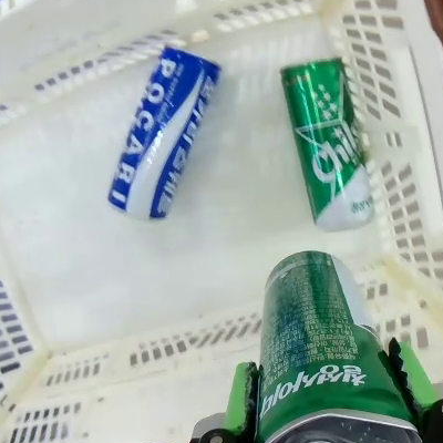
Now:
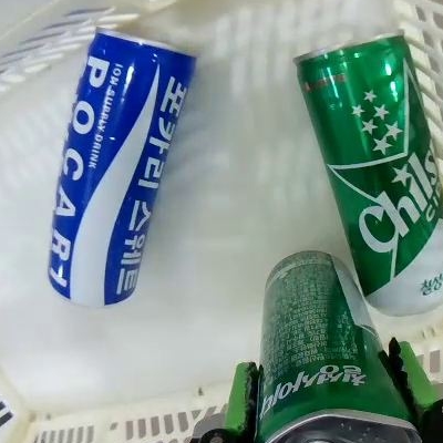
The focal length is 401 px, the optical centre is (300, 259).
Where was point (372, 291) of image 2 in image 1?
[319, 213]
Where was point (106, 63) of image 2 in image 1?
[174, 63]
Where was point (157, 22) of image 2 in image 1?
[197, 50]
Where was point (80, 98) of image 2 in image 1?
[154, 82]
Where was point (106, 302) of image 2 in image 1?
[151, 216]
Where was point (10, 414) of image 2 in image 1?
[32, 348]
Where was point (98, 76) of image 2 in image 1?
[168, 70]
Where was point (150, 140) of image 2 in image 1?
[193, 110]
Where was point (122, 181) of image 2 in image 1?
[174, 133]
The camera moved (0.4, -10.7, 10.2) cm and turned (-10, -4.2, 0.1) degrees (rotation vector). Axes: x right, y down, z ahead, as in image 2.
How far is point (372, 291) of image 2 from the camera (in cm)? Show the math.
Match in image 1: (319, 213)
Lens distortion: small
Corrected for the turn = (319, 213) rotated by (10, 4.2, -0.1) degrees = (350, 139)
Disparity in y = 139 − 291 = -152 px
Pixels from centre = 139 − 259 = -120 px
Depth = (focal length × move down − pixels from centre × move ahead) / disparity = (401 × (-10.7) − (-120) × 10.2) / (-152) = (-4290.7 − (-1224)) / (-152) = -3066.7 / (-152) = 20.2 cm
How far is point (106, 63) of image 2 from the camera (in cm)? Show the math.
Match in image 1: (174, 63)
Lens distortion: too large to triangulate
Estimated depth ≈ 13.7 cm
